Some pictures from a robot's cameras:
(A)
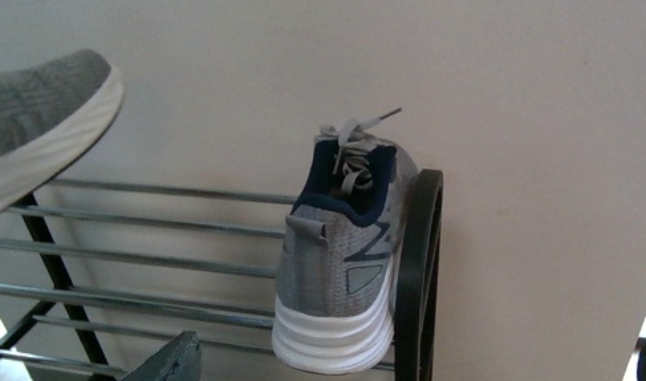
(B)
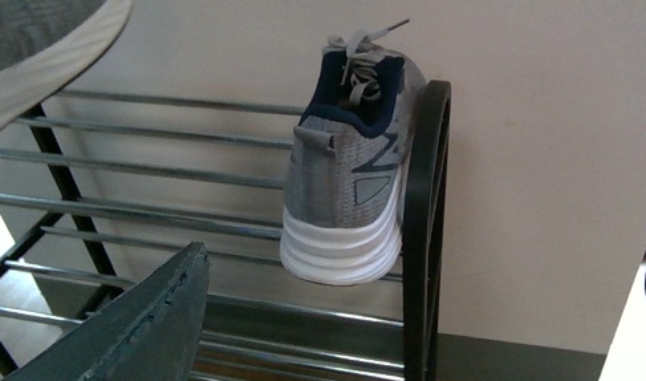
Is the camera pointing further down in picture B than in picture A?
yes
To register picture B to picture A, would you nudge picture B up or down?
down
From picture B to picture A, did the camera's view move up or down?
up
